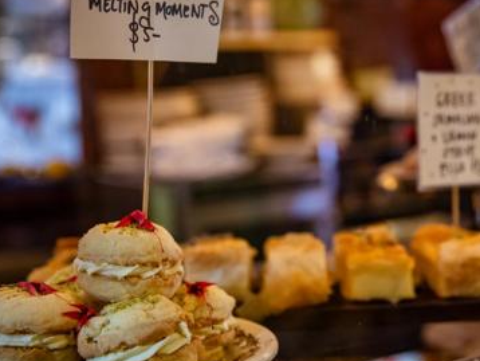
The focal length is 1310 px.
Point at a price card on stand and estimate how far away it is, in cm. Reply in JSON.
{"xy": [144, 14], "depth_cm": 77.4}
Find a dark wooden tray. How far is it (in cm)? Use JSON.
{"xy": [381, 324], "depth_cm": 90.9}
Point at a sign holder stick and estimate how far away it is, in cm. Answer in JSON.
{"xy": [148, 138], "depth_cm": 80.9}
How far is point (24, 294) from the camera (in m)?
0.74
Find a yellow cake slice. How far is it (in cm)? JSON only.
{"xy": [460, 261], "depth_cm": 92.7}
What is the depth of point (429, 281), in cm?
94.6
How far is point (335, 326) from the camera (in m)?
0.90
